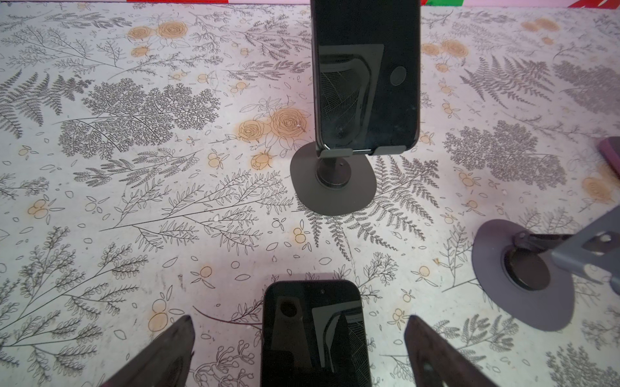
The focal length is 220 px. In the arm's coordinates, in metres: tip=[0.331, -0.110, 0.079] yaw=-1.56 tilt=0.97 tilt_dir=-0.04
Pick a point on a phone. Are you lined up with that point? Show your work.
Phone: at (315, 350)
Where the gripper would land if lowered vertically: (297, 324)
Error right in the picture ≈ 0.012 m
Error up in the picture ≈ -0.014 m
Picture right, in the arm's axes = (cos(yaw), sin(yaw)) = (cos(-1.56), sin(-1.56)) = (0.011, -1.000)
Picture up, in the arm's axes = (-sin(yaw), cos(yaw)) = (1.000, 0.011)
Move = error right × picture right + error up × picture up = 0.012 × (0.011, -1.000) + (-0.014) × (1.000, 0.011) = (-0.014, -0.012) m
New position = tip + move = (0.331, -0.110) + (-0.014, -0.012) = (0.317, -0.122) m
Distance to move = √((-0.014)² + (-0.012)²) = 0.018 m
Lined up (within 0.02 m)? 0.018 < 0.02, so yes
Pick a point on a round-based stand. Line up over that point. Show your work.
Round-based stand: at (345, 191)
Where the gripper would land if lowered vertically: (297, 324)
Error right in the picture ≈ 0.044 m
Error up in the picture ≈ 0.101 m
Picture right, in the arm's axes = (cos(yaw), sin(yaw)) = (cos(-1.56), sin(-1.56)) = (0.011, -1.000)
Picture up, in the arm's axes = (-sin(yaw), cos(yaw)) = (1.000, 0.011)
Move = error right × picture right + error up × picture up = 0.044 × (0.011, -1.000) + 0.101 × (1.000, 0.011) = (0.101, -0.043) m
New position = tip + move = (0.331, -0.110) + (0.101, -0.043) = (0.432, -0.153) m
Distance to move = √(0.101² + (-0.043)²) = 0.110 m
Lined up before the move (within 0.02 m)? 0.110 ≥ 0.02, so no
